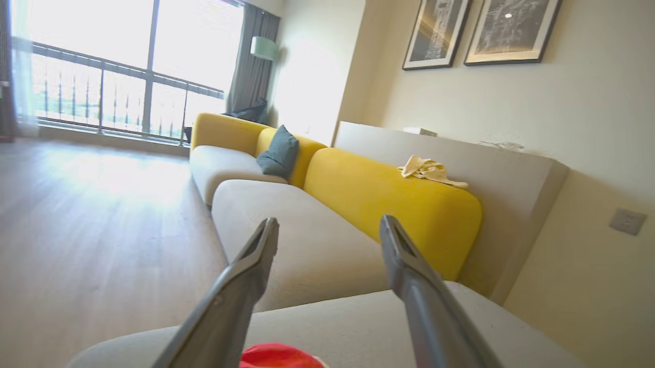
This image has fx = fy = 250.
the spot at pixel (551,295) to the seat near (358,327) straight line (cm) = 94
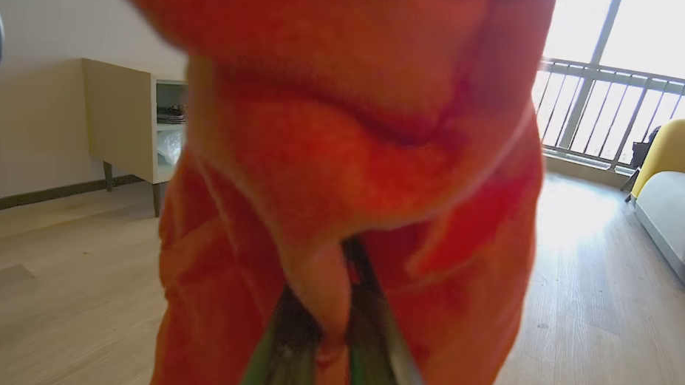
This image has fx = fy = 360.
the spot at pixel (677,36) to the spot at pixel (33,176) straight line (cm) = 397
